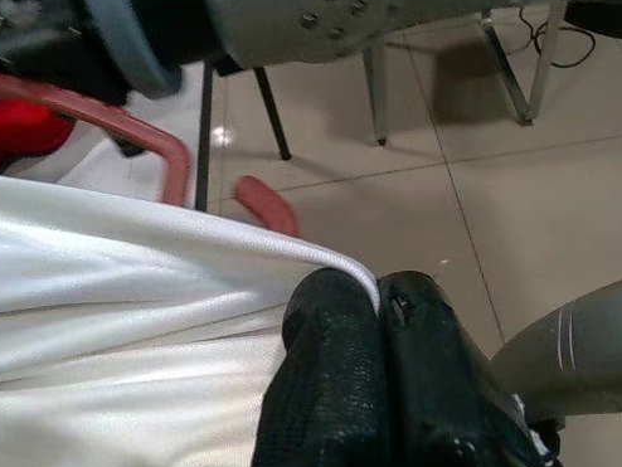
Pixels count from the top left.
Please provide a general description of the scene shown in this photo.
A dark gripper is in the foreground, with shiny white fabric stretched across the left side of the view. Behind it are curved reddish bars, parts of grey and black robotic equipment, and several slender legs of furniture or stands. The floor is covered with glossy beige tiles.
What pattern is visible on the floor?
The floor has a grid of large tiles separated by thin dark lines.
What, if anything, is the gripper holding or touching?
White fabric
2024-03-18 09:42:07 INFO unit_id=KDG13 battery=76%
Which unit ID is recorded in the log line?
KDG13
Am I right that the white shirt located at x=84, y=312 is closer to the camera than the spot at x=43, y=95, or not?
yep
what depth is the spot at x=325, y=376 at
0.062 m from the camera.
